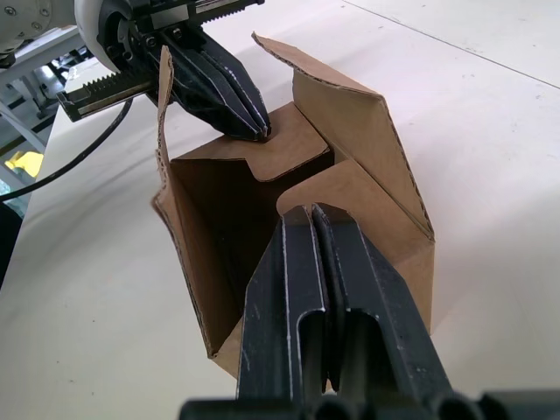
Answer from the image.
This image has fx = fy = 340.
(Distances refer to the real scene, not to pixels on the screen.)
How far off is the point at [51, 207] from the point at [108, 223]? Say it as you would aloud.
Eighty-three millimetres
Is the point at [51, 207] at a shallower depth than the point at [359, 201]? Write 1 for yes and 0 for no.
0
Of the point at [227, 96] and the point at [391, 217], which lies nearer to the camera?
The point at [391, 217]
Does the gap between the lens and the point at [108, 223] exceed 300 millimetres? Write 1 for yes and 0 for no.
0
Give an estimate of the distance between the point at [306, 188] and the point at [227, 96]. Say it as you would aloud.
Fifty-four millimetres
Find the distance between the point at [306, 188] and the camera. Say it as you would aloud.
One hundred nineteen millimetres
